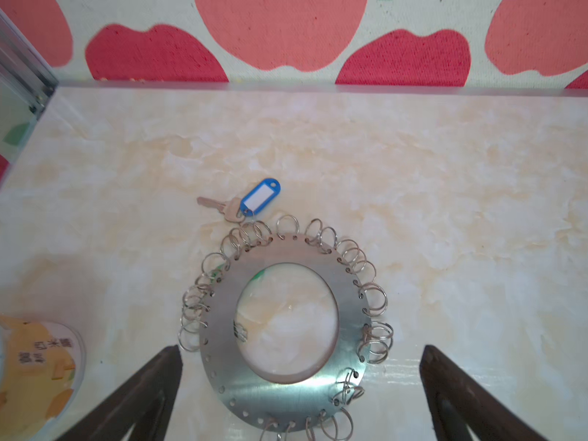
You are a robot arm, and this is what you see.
what depth is the blue-and-white tag at
Give it in centimeters. Answer in a sentence. -> The camera's distance to the blue-and-white tag comes out to 25.3 cm.
Determine whether the blue-and-white tag is positioned to the right of the gripper in the frame. -> no
